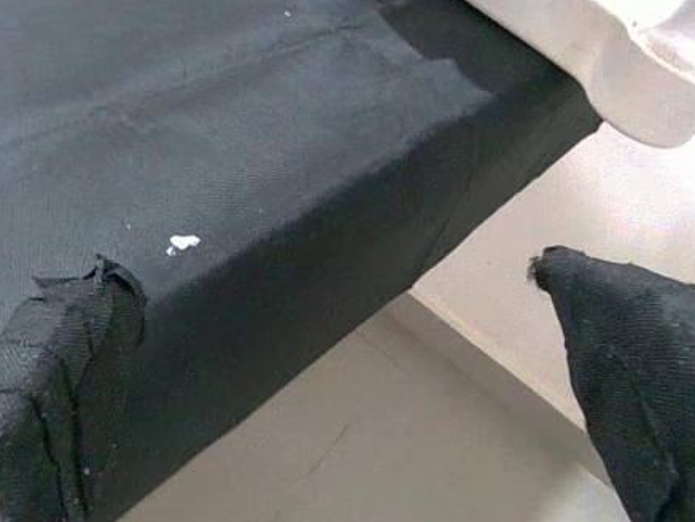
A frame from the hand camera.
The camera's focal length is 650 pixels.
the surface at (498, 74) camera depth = 35.0 centimetres
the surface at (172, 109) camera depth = 24.3 centimetres
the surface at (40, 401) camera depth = 6.8 centimetres
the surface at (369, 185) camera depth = 26.3 centimetres
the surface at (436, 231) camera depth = 33.4 centimetres
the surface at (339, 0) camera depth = 34.4 centimetres
